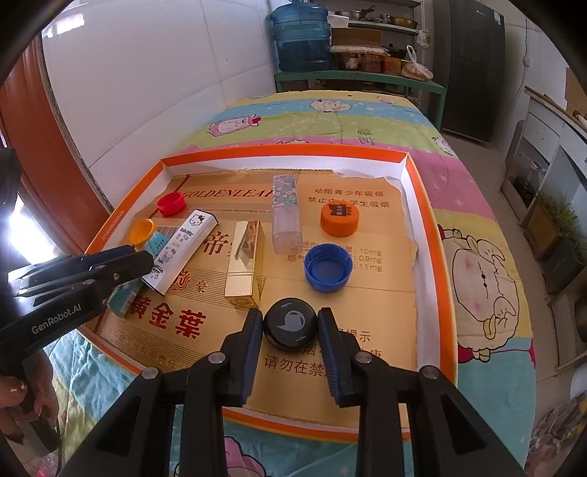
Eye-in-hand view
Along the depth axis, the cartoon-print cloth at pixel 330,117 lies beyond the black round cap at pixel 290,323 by 22 centimeters.
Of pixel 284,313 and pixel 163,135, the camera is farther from pixel 163,135.
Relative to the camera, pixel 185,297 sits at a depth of 15 centimeters.
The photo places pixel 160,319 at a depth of 14 centimeters.
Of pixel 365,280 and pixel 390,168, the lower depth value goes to pixel 365,280.
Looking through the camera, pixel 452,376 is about 7 centimeters away.
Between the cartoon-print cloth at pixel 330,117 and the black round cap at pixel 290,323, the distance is 36 centimeters.
